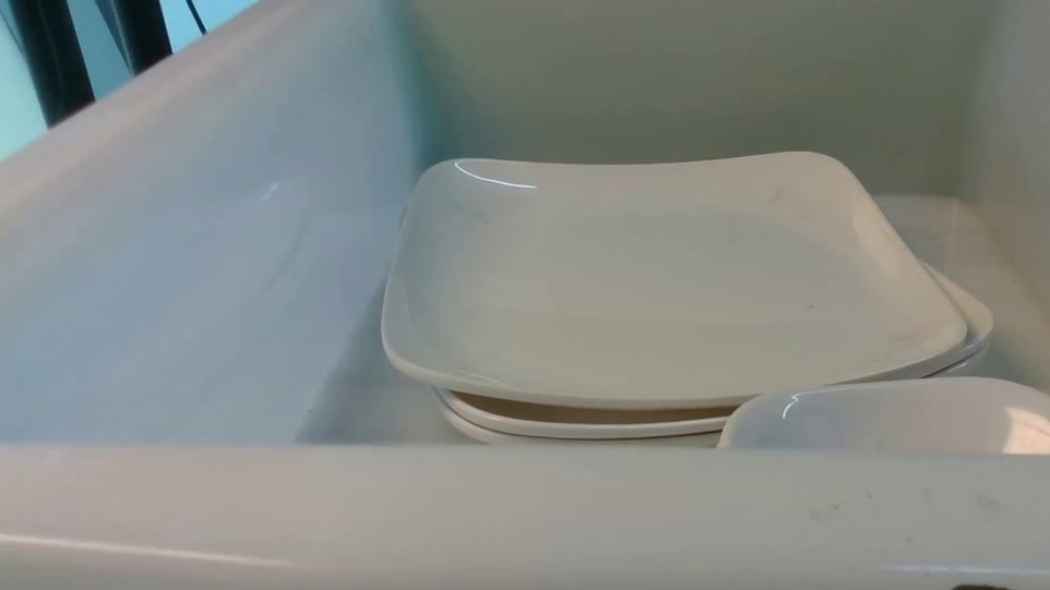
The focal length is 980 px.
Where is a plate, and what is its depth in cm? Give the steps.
Location: (699, 285)
Edges: (386, 287), (930, 276)
Span in pixels = sqrt((930 - 386)^2 + (287 - 276)^2) = 544 px
Physical span ≈ 23.7 cm
Distance = focal length * physical span / span in pixels = 980 * 23.7 / 544 = 42.7 cm
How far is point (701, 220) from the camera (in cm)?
51.8
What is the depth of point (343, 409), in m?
0.41
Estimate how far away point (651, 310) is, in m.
0.43
